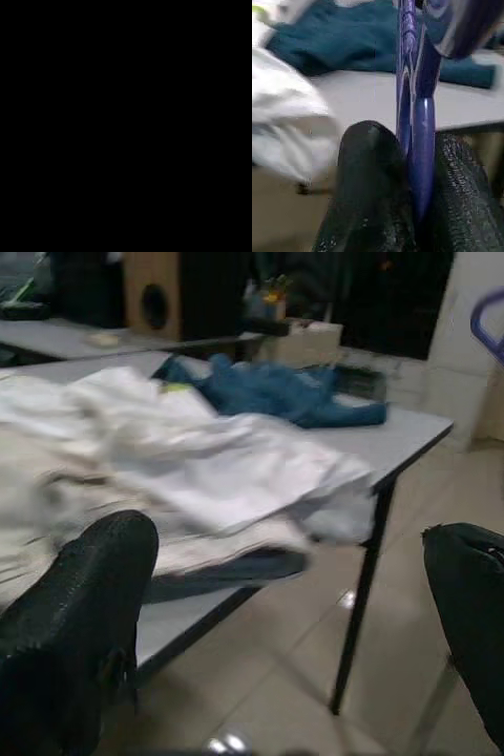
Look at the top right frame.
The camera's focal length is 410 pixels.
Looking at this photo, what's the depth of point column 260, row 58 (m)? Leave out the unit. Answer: 0.367
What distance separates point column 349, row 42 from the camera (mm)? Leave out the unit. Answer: 544
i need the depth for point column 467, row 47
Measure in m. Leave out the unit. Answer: 0.059
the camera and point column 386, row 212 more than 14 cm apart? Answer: No.
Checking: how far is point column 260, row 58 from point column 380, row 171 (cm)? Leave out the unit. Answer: 32.4
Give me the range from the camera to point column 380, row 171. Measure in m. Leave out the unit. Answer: 0.070
